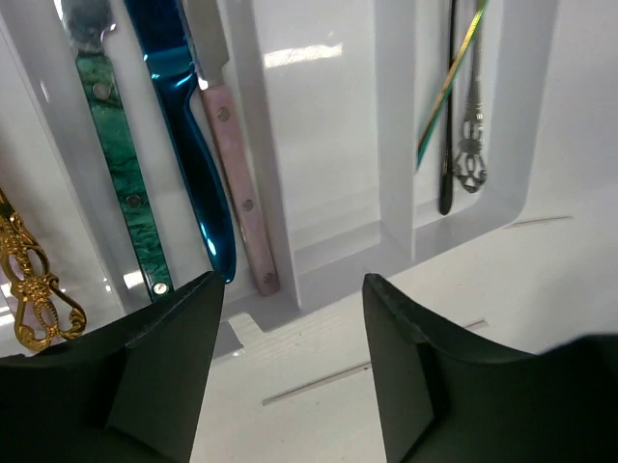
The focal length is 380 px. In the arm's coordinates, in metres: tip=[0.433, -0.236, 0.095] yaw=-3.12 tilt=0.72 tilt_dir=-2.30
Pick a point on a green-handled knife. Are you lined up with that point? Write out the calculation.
Green-handled knife: pixel (87, 19)
Where the gripper would land if it went straight down: (236, 233)
Error right in the picture: about -0.052 m
Error up in the picture: about 0.094 m
Picture right, in the arm's axes = (cos(yaw), sin(yaw)) = (cos(-3.12), sin(-3.12)) = (-1.000, -0.022)
Picture up, in the arm's axes = (-sin(yaw), cos(yaw)) = (0.022, -1.000)
Move = error right * picture right + error up * picture up = -0.052 * (-1.000, -0.022) + 0.094 * (0.022, -1.000) = (0.054, -0.093) m
Target = tip + move = (0.433, -0.236) + (0.054, -0.093) = (0.487, -0.329) m
Length of the move = sqrt(0.054^2 + (-0.093)^2) = 0.108 m
Lined up (within 0.02 m)? 0.108 >= 0.02, so no
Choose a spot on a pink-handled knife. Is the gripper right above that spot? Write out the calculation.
Pink-handled knife: pixel (200, 16)
Where the gripper would land if it went straight down: (236, 233)
Error right in the picture: about -0.010 m
Error up in the picture: about 0.098 m
Picture right, in the arm's axes = (cos(yaw), sin(yaw)) = (cos(-3.12), sin(-3.12)) = (-1.000, -0.022)
Picture up, in the arm's axes = (-sin(yaw), cos(yaw)) = (0.022, -1.000)
Move = error right * picture right + error up * picture up = -0.010 * (-1.000, -0.022) + 0.098 * (0.022, -1.000) = (0.012, -0.098) m
Target = tip + move = (0.433, -0.236) + (0.012, -0.098) = (0.445, -0.334) m
Length of the move = sqrt(0.012^2 + (-0.098)^2) = 0.099 m
Lined up (within 0.02 m)? 0.099 >= 0.02, so no
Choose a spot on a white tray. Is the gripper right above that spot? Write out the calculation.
White tray: pixel (335, 82)
Where the gripper would land if it went straight down: (236, 233)
Error right in the picture: about 0.060 m
Error up in the picture: about 0.074 m
Picture right, in the arm's axes = (cos(yaw), sin(yaw)) = (cos(-3.12), sin(-3.12)) = (-1.000, -0.022)
Picture up, in the arm's axes = (-sin(yaw), cos(yaw)) = (0.022, -1.000)
Move = error right * picture right + error up * picture up = 0.060 * (-1.000, -0.022) + 0.074 * (0.022, -1.000) = (-0.058, -0.075) m
Target = tip + move = (0.433, -0.236) + (-0.058, -0.075) = (0.375, -0.311) m
Length of the move = sqrt((-0.058)^2 + (-0.075)^2) = 0.095 m
Lined up (within 0.02 m)? 0.095 >= 0.02, so no
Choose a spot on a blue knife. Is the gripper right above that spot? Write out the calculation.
Blue knife: pixel (155, 18)
Where the gripper would land if it went straight down: (236, 233)
Error right in the picture: about -0.028 m
Error up in the picture: about 0.096 m
Picture right, in the arm's axes = (cos(yaw), sin(yaw)) = (cos(-3.12), sin(-3.12)) = (-1.000, -0.022)
Picture up, in the arm's axes = (-sin(yaw), cos(yaw)) = (0.022, -1.000)
Move = error right * picture right + error up * picture up = -0.028 * (-1.000, -0.022) + 0.096 * (0.022, -1.000) = (0.030, -0.095) m
Target = tip + move = (0.433, -0.236) + (0.030, -0.095) = (0.463, -0.331) m
Length of the move = sqrt(0.030^2 + (-0.095)^2) = 0.100 m
Lined up (within 0.02 m)? 0.100 >= 0.02, so no
